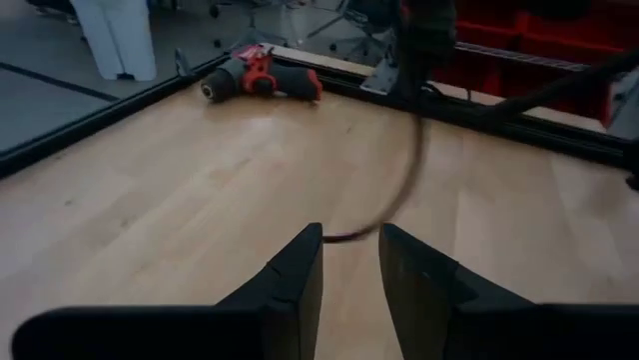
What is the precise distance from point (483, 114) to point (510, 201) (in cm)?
19.1

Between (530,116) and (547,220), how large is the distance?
9.98 inches

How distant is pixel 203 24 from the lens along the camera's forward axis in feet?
11.086

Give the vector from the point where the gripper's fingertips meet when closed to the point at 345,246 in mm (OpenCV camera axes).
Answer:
(14, 45, 215)

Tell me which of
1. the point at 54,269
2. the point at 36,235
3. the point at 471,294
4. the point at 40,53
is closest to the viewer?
the point at 471,294

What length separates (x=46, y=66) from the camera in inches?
90.08

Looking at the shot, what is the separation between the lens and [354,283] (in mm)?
292

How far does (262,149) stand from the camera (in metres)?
0.443

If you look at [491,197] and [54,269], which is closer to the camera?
[54,269]

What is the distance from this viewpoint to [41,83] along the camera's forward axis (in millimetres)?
2091

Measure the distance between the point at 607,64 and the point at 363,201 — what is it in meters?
0.390

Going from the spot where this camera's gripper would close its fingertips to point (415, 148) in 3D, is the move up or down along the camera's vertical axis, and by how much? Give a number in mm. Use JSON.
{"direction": "up", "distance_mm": 70}

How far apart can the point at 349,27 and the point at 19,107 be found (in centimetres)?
280.3

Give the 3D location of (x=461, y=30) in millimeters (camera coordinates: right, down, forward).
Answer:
(712, -771, 1628)

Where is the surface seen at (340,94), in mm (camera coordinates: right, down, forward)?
(36, -164, 604)

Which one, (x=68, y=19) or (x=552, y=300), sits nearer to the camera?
(x=552, y=300)

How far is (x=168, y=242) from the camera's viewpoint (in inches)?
12.06

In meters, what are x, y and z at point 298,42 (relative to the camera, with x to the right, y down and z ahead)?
(-0.236, -1.400, 3.226)

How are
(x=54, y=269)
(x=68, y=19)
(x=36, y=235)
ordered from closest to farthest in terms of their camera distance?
1. (x=54, y=269)
2. (x=36, y=235)
3. (x=68, y=19)

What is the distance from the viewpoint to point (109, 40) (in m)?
2.085

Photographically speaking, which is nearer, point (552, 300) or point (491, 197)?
point (552, 300)

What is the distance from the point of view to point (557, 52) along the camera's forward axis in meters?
1.561

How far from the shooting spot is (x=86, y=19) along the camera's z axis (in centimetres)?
199.0

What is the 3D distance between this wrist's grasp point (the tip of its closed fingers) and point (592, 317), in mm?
77

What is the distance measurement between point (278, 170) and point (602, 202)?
43.0cm

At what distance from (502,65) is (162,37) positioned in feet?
9.242

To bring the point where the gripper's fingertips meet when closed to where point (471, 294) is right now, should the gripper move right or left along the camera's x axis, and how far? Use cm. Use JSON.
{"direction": "right", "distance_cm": 1.9}
